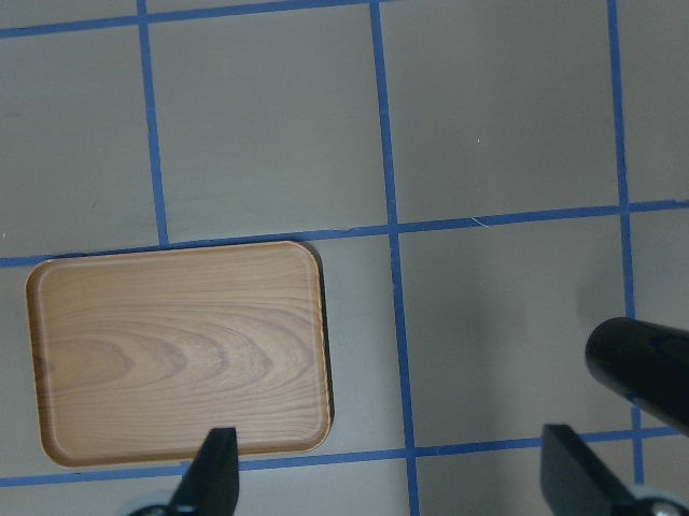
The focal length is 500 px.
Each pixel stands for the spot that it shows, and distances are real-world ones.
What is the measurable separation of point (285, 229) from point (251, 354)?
5.44 inches

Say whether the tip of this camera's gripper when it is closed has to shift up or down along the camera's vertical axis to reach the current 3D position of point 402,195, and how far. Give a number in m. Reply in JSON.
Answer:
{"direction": "up", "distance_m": 0.126}

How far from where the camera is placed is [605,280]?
52.6cm

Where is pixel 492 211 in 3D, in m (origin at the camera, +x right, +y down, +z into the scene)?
(0.152, -0.051, 0.524)

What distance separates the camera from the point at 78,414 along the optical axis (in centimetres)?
53.8

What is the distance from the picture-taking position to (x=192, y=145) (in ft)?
1.723

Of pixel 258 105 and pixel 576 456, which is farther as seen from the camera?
pixel 258 105

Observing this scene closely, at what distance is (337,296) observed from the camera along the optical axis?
53.0cm

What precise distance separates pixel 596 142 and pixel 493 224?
0.447ft

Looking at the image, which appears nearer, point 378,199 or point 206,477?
point 206,477

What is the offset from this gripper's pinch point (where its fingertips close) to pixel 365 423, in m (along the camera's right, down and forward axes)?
(0.007, 0.118, 0.375)

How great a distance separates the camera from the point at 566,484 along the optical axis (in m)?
0.130

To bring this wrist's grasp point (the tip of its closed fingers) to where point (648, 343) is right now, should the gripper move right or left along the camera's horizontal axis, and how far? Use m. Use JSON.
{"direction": "right", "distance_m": 0.194}

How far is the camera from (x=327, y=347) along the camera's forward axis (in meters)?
0.532

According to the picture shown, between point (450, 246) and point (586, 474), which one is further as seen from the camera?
point (450, 246)

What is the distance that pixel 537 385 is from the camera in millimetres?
532

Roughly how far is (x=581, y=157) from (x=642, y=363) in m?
0.263

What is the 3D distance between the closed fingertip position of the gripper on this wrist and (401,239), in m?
0.377

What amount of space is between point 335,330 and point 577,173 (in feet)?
0.993

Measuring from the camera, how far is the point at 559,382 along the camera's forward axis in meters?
0.531

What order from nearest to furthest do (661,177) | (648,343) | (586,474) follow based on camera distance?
(586,474), (648,343), (661,177)

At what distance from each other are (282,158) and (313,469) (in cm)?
33.5

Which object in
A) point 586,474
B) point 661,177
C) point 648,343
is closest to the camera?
point 586,474

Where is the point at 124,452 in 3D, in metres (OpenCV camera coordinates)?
(-0.241, 0.208, 0.539)

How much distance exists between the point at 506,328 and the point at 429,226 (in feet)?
0.447

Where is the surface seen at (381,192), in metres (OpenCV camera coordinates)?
(0.036, -0.071, 0.525)

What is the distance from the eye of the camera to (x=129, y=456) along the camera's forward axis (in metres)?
0.539
